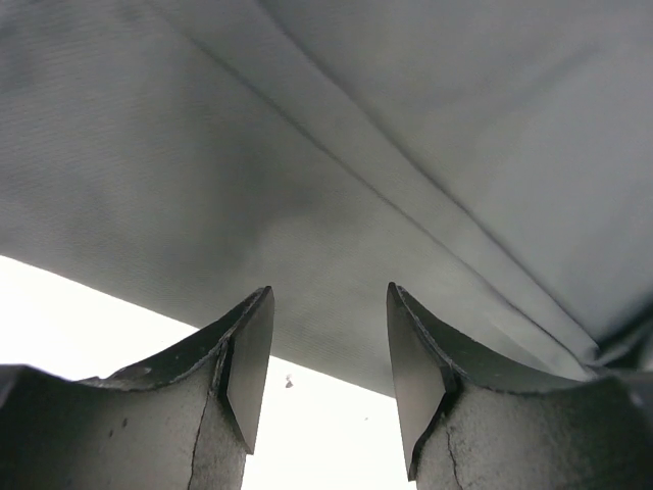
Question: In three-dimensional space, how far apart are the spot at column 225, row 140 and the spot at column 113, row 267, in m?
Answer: Approx. 0.063 meters

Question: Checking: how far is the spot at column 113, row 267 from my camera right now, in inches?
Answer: Approx. 5.7 inches

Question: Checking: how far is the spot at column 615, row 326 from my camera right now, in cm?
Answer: Approx. 28.6 centimeters

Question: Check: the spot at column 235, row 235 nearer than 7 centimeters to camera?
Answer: No

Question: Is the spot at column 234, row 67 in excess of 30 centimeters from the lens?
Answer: No

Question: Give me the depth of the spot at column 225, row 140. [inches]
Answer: Approx. 5.3 inches

